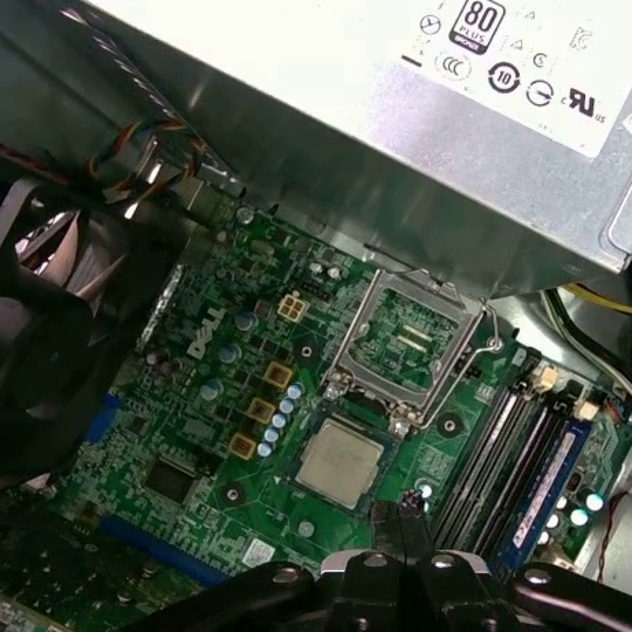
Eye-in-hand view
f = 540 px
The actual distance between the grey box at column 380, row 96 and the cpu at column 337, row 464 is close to 177 millimetres.
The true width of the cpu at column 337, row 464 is 33 millimetres.
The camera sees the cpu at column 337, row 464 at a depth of 248 millimetres.
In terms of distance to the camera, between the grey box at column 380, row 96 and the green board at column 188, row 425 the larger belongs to the green board.
